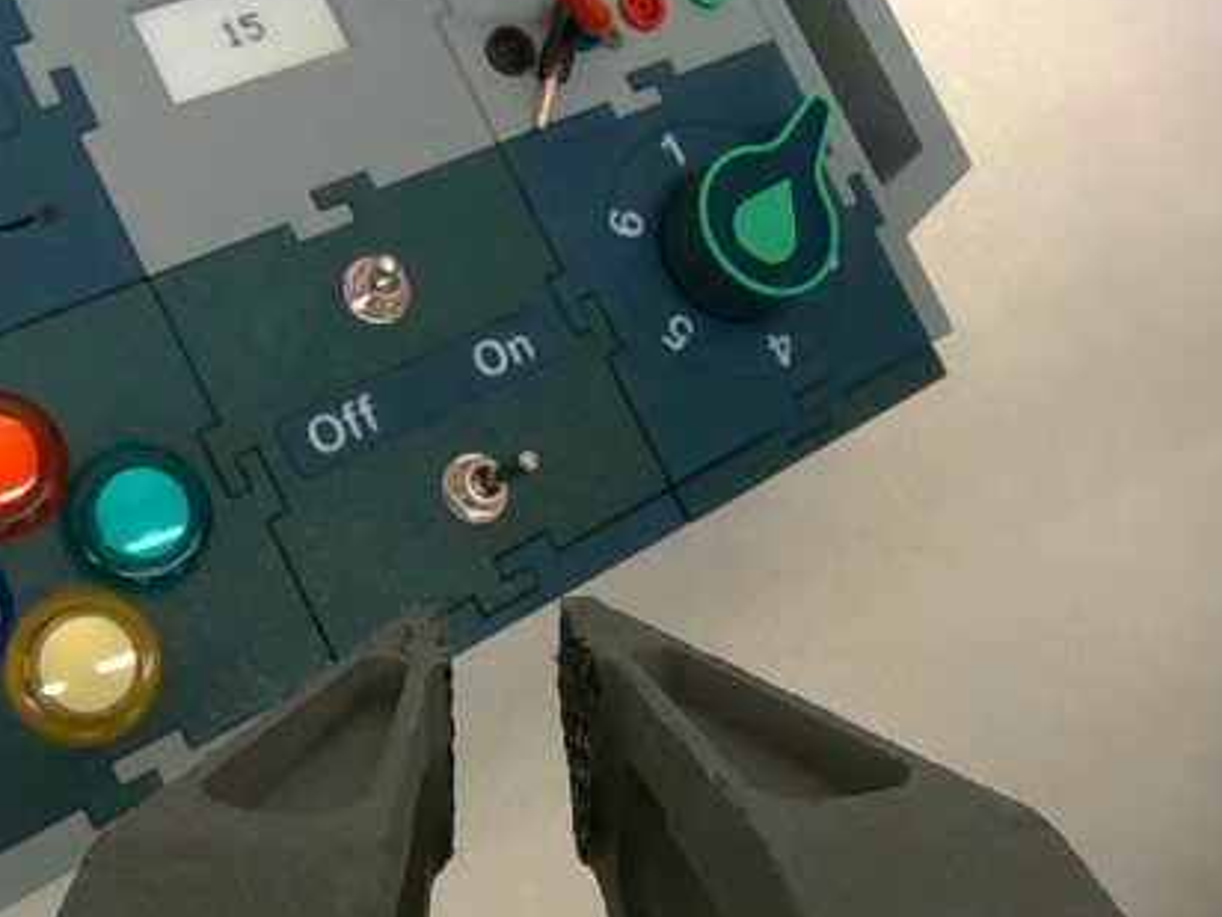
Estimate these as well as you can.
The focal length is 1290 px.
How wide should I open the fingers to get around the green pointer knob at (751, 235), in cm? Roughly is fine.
5 cm
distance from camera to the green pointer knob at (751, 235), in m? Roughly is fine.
0.33 m
